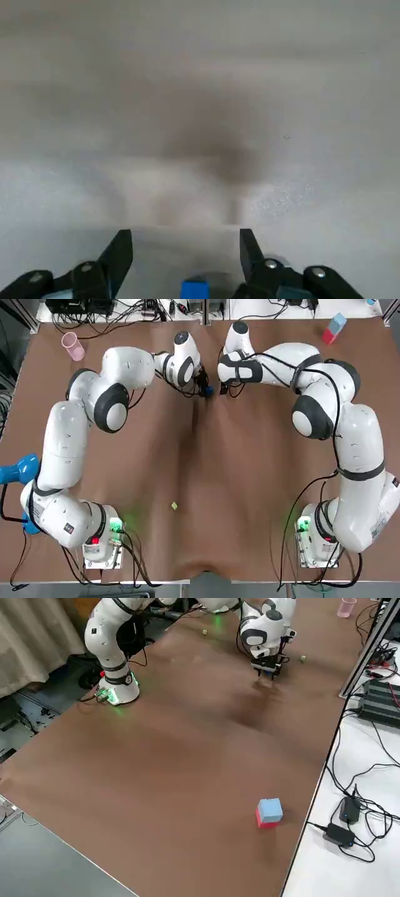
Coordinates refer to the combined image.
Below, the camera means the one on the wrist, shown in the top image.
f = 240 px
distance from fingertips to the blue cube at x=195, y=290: 4.4cm.
